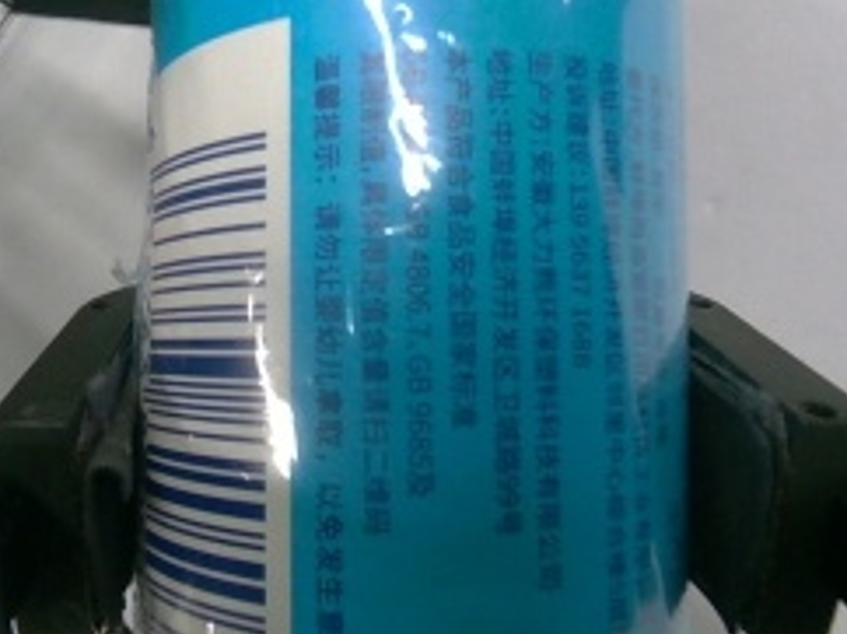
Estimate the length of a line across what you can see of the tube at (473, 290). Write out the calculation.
Physical size ≈ 5.4 cm
Opposite edges: (138, 290), (687, 290)
Size in the image = 687 - 138 = 549 px
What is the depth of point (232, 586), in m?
0.066
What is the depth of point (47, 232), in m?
0.246
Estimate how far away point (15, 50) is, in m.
0.272
